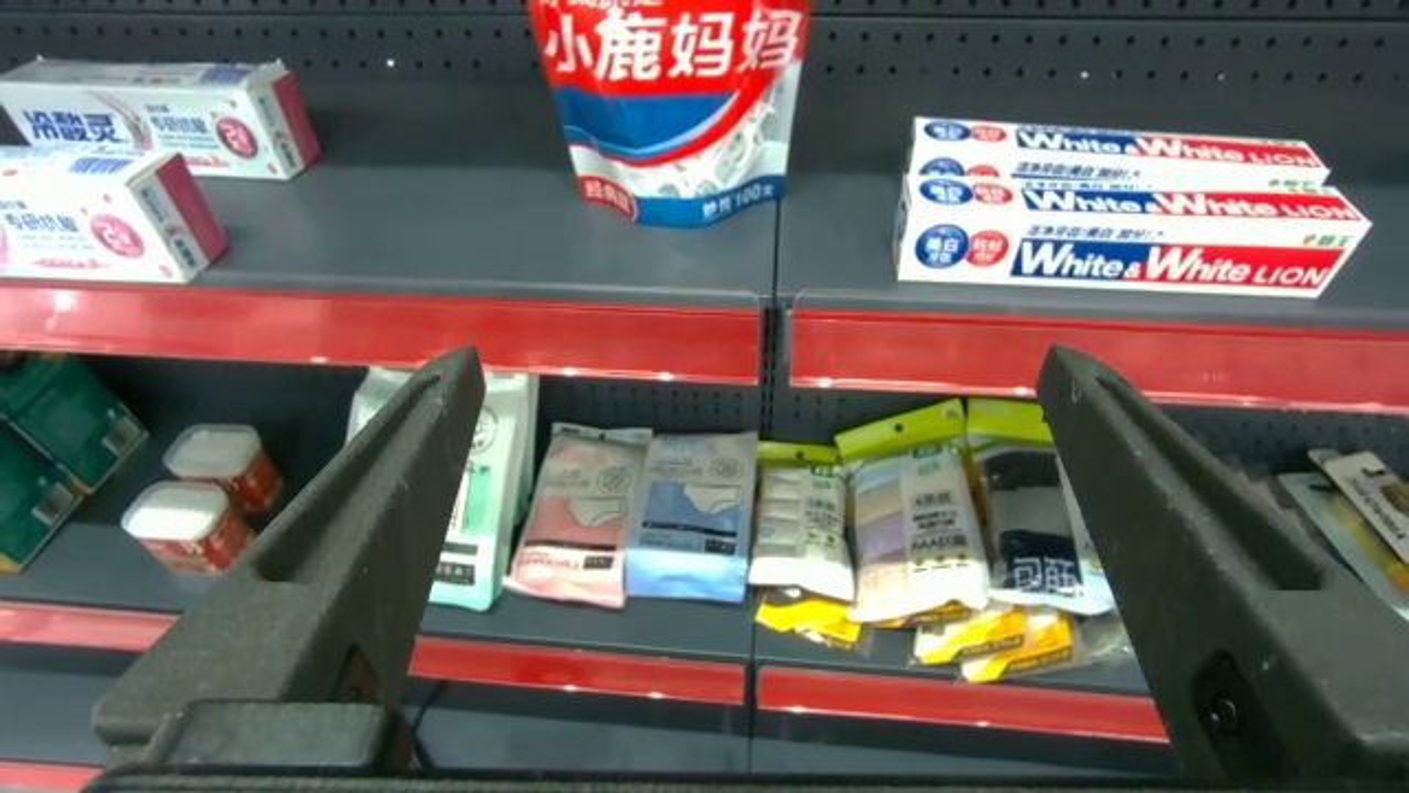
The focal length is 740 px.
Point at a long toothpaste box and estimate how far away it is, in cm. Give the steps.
Pixel: (104, 212)
Opposite edges: (110, 280), (115, 155)
Apparent span = sqrt((115 - 110)^2 + (280 - 155)^2) = 125 px
Actual span ≈ 6.8 cm
Distance from the camera = focal length * actual span / apparent span = 740 * 6.8 / 125 = 40.3 cm
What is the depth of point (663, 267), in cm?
39.0
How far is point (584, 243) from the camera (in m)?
0.41
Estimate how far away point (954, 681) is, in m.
0.66
